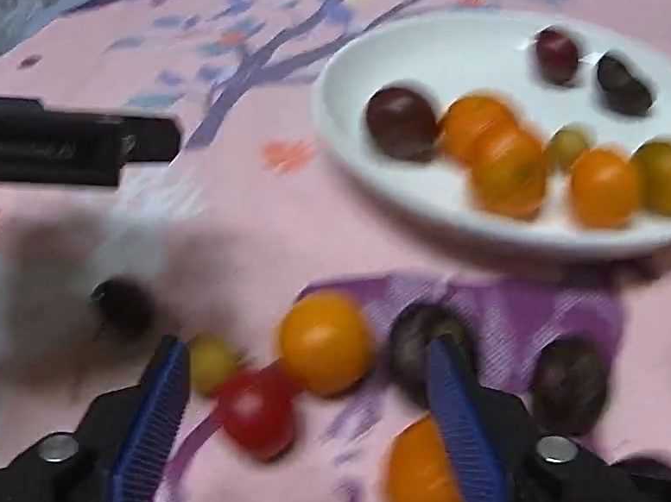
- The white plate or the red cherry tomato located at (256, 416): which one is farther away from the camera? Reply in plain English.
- Of the white plate and the red cherry tomato located at (256, 416), the more remote from the camera is the white plate.
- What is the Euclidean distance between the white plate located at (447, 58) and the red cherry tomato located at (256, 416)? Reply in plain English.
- The vector from the white plate located at (447, 58) to the red cherry tomato located at (256, 416) has a length of 295 mm.
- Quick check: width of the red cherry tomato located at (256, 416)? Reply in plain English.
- The red cherry tomato located at (256, 416) has a width of 30 mm.
